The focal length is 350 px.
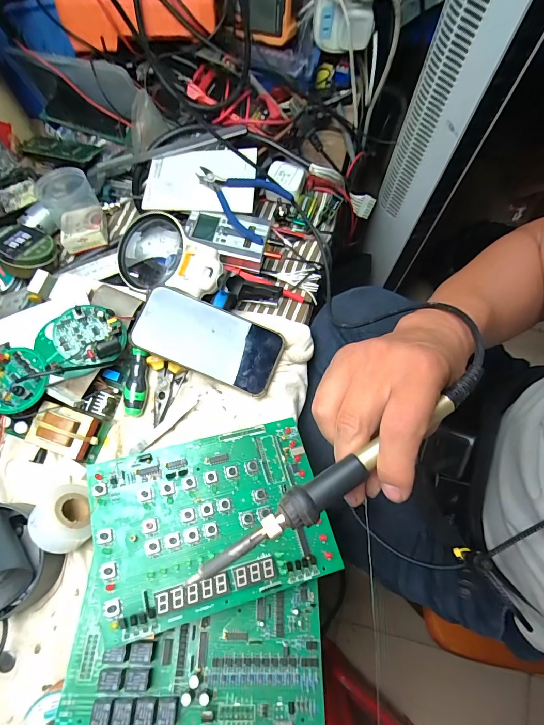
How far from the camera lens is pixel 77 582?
1.102 feet

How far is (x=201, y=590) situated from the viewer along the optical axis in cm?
28.6

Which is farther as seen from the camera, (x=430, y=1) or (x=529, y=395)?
(x=430, y=1)

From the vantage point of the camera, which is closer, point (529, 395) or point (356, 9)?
point (529, 395)

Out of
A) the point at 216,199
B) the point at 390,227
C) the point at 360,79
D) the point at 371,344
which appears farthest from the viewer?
the point at 390,227

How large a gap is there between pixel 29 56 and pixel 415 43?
1.880 feet

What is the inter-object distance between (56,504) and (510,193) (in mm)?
1383

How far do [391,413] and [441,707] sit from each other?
3.542ft

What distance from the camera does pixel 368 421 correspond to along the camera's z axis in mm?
204

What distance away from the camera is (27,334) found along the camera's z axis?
39.2cm

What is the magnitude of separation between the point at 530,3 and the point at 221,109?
375mm

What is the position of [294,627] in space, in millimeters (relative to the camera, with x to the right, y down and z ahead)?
(22, 257, 309)

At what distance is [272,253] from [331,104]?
27.3cm

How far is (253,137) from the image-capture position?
1.619 ft

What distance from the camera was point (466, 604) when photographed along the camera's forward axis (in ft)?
1.314

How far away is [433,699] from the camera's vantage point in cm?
78.5

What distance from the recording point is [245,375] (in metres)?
0.394

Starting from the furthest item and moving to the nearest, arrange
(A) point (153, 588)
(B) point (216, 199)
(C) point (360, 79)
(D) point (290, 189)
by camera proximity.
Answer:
(C) point (360, 79)
(D) point (290, 189)
(B) point (216, 199)
(A) point (153, 588)

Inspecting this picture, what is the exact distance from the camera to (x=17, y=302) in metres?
0.437

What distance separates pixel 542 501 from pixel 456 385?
177mm

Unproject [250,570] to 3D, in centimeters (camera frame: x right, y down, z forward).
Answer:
(-1.9, 19.3, 30.0)

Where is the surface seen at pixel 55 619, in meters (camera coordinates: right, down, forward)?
(-0.221, 0.264, 0.325)

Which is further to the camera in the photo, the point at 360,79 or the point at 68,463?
the point at 360,79
